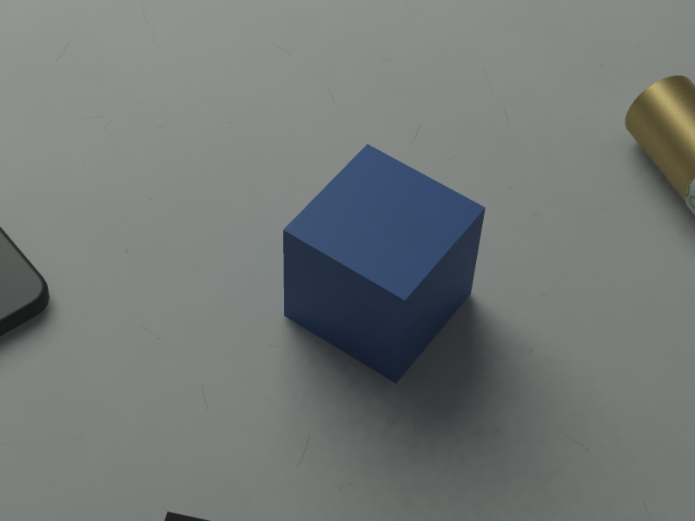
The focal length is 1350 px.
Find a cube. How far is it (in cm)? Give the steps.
Pixel: (380, 261)
Endpoints: (328, 341), (428, 177)
Size in the image = √((428 - 328)² + (341 - 177)²) = 192 px
Actual size ≈ 7.2 cm
Depth = focal length × actual size / size in the image = 1350 × 7.2 / 192 = 50.6 cm
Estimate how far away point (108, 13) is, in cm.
62.2
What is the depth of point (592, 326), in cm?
52.0
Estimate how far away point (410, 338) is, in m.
0.488
